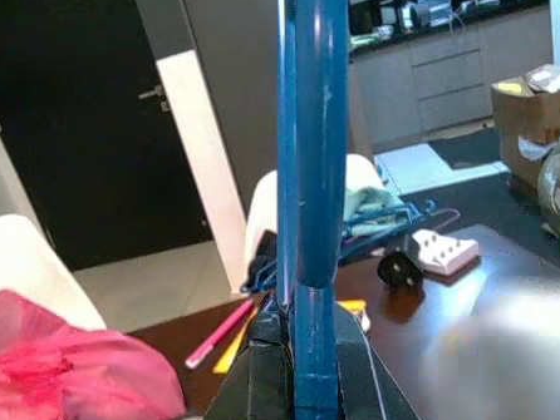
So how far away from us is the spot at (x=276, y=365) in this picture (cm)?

around 8.0 cm

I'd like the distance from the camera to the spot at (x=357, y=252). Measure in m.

around 0.789 m

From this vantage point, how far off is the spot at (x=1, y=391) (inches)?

around 14.5 in

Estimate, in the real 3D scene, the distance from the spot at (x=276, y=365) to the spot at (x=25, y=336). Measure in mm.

around 407 mm

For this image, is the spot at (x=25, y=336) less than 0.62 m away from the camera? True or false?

true

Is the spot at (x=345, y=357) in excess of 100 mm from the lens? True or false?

false

